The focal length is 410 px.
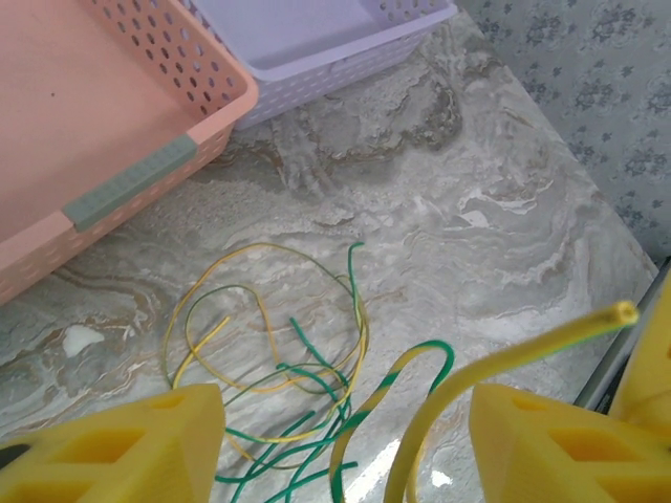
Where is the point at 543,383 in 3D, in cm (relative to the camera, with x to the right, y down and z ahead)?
(19.5, 12.6, 39.2)

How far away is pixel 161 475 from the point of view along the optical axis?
0.066 meters

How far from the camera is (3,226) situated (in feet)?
0.840

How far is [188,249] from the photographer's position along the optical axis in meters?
0.300

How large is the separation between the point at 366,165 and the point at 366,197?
0.035m

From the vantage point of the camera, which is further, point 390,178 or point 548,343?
point 390,178

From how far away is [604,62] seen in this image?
53.3 centimetres

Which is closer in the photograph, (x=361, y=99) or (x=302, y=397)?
(x=302, y=397)

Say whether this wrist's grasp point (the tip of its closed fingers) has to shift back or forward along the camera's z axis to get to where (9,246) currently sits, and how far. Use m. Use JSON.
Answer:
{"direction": "forward", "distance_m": 0.092}

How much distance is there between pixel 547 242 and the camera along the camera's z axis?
1.522ft

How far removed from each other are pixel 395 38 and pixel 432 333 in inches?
10.14

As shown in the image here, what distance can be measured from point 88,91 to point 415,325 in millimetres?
318

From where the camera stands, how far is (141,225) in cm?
29.3

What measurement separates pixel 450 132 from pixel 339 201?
0.588 feet

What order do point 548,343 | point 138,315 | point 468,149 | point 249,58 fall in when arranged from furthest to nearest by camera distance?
point 468,149
point 249,58
point 138,315
point 548,343

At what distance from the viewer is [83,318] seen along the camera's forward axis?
25.9 centimetres

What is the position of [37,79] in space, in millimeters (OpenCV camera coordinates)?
(-220, -125, 294)

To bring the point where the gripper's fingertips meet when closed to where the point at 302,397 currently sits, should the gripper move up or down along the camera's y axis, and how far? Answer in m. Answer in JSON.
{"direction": "down", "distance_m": 0.070}

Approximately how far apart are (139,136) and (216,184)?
0.066 m

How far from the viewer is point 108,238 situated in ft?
0.923

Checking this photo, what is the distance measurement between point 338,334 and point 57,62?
29.6 cm

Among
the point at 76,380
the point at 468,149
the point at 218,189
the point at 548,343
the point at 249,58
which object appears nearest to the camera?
the point at 548,343

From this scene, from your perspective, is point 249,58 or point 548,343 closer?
point 548,343

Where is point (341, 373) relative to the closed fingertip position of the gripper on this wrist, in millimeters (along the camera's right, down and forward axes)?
(-1, 58, 222)

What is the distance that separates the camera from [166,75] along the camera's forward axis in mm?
320

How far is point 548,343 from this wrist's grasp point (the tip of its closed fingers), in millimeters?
46

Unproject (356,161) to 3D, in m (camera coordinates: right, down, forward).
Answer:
(0.016, -0.086, 0.392)
